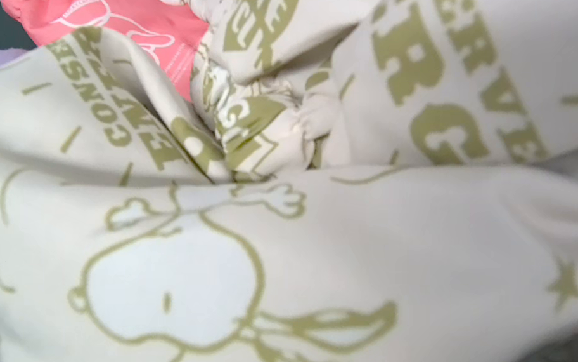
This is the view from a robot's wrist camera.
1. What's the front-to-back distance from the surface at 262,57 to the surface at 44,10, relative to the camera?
0.124 m
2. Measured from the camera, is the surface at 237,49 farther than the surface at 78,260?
Yes
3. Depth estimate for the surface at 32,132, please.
0.084 m
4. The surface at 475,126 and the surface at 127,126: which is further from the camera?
The surface at 127,126
